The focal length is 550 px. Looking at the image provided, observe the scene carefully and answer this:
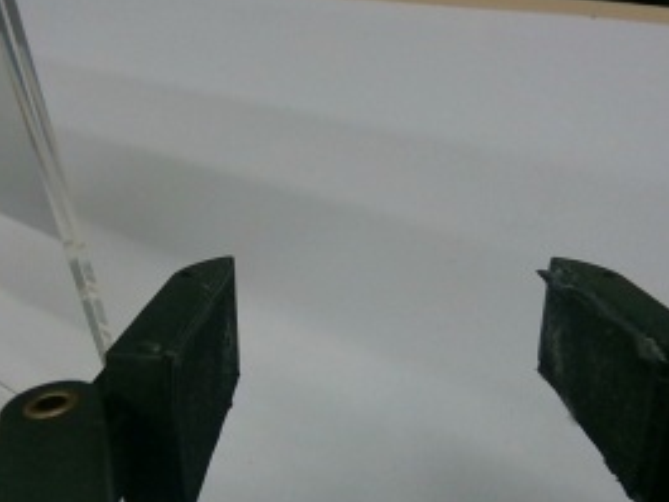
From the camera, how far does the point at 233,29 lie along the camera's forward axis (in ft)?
1.460

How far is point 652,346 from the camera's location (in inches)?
2.73

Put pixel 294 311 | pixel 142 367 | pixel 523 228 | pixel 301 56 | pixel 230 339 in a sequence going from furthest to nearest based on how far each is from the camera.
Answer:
pixel 301 56 → pixel 523 228 → pixel 294 311 → pixel 230 339 → pixel 142 367

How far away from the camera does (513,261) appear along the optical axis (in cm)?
23.8

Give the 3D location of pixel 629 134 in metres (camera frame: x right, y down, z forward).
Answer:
(0.160, -0.063, 0.293)

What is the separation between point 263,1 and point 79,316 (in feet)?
1.151

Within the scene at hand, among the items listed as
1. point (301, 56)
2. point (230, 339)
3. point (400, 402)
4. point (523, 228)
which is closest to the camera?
point (230, 339)

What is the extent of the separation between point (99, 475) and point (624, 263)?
0.752 feet

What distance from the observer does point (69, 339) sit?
22.9 centimetres

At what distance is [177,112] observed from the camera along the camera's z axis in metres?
0.357

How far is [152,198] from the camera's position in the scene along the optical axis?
0.967 ft

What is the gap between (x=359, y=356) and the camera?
0.688ft

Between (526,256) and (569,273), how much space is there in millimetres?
153

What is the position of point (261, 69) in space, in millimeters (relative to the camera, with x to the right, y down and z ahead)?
(-51, -128, 391)

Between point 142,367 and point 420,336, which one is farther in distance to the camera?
point 420,336

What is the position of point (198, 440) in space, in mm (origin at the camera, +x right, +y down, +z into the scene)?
(-19, 27, 77)

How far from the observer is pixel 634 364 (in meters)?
0.072

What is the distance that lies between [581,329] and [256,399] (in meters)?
0.140

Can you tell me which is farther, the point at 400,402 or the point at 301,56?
the point at 301,56

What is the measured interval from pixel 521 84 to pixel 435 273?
17.0 cm

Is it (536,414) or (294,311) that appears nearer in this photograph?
(536,414)

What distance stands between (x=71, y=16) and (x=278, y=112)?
281mm

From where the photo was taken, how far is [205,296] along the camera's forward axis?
3.31 inches
